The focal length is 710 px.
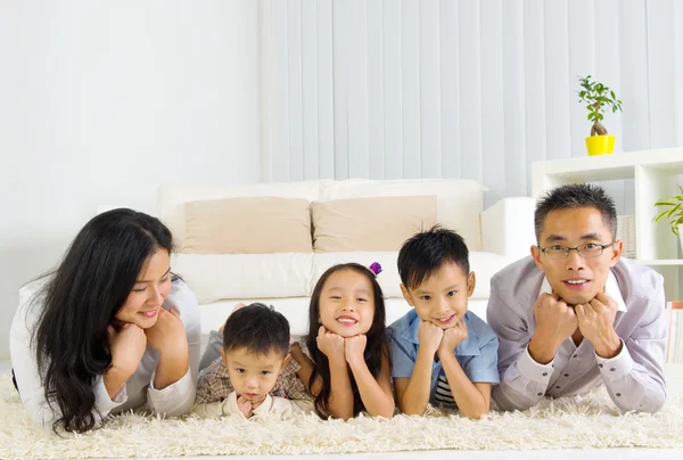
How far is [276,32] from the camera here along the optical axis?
167 inches

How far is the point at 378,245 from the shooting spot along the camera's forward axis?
2.96 metres

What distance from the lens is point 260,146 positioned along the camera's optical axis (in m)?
4.31

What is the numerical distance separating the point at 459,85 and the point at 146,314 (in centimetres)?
272

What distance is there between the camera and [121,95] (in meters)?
3.64

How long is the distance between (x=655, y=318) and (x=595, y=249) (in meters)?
0.27

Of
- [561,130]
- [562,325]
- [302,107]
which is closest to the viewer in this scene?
[562,325]

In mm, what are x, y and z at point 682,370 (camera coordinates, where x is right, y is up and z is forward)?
(1261, -520, 2615)

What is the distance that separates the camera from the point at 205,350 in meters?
1.91

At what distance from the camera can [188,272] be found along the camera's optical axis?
8.32 ft

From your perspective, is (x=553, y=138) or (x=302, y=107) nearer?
(x=553, y=138)

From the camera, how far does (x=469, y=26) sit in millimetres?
3730

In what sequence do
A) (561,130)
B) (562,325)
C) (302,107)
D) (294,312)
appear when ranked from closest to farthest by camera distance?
(562,325) < (294,312) < (561,130) < (302,107)

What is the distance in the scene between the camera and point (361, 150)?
401 centimetres

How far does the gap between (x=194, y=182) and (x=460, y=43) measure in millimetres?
1652

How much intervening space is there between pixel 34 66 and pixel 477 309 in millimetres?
2401

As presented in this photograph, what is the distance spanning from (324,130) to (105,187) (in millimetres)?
1270

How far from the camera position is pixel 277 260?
8.41 ft

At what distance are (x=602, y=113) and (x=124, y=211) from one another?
101 inches

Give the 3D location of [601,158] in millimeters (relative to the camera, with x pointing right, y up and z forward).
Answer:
(1106, 303, 3008)

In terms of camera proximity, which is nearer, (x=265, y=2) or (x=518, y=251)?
(x=518, y=251)

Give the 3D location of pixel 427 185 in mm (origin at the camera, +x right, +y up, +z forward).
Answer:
(401, 210, 3299)

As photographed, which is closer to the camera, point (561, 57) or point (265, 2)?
point (561, 57)
